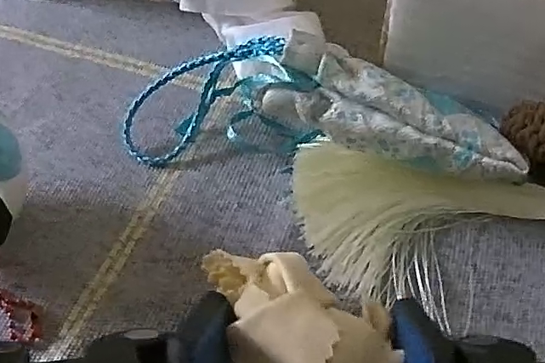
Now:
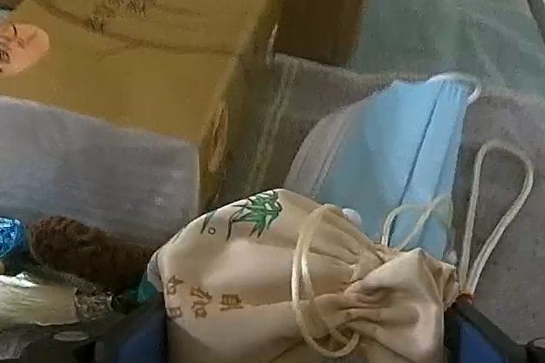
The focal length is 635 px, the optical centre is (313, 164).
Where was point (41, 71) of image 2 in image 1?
out of view
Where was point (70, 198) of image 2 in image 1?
[524, 89]
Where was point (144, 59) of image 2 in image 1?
out of view
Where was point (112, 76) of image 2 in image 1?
out of view
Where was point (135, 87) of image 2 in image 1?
out of view
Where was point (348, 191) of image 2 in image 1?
out of view
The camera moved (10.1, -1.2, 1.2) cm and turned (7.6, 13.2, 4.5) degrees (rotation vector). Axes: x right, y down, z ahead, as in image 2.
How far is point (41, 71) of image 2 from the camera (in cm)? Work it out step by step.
In image 1: out of view, so can't triangulate
Depth by eye ≈ 18.8 cm
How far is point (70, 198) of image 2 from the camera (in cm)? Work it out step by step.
In image 1: (524, 89)
Lens distortion: too large to triangulate
Depth by eye ≈ 19.9 cm
